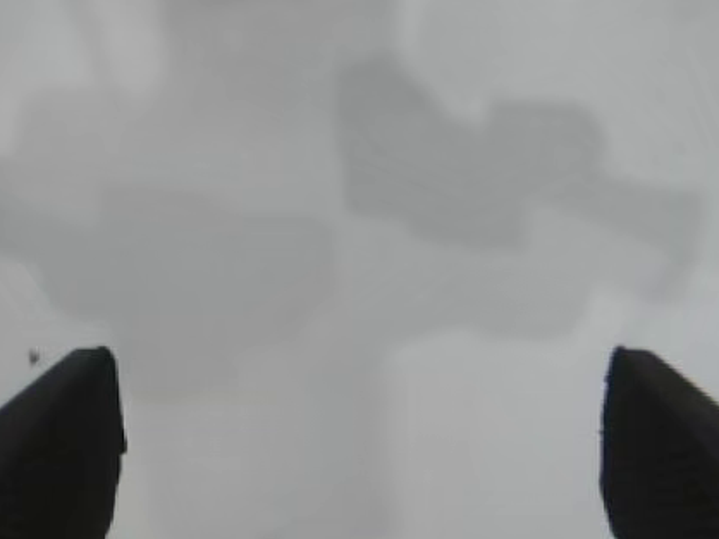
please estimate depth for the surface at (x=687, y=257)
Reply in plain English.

I'd say 8.0 inches.

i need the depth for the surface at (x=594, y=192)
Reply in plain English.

Somewhere near 7.8 inches.

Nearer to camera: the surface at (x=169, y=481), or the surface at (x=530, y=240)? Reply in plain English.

The closer one is the surface at (x=530, y=240).

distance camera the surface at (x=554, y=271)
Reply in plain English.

About 8.1 inches.

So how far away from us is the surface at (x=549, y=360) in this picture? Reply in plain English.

Estimated at 8.5 inches.

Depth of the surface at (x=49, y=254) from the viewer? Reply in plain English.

Its depth is about 8.3 inches.

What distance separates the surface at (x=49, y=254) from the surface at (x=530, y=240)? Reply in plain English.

Roughly 4.4 inches.

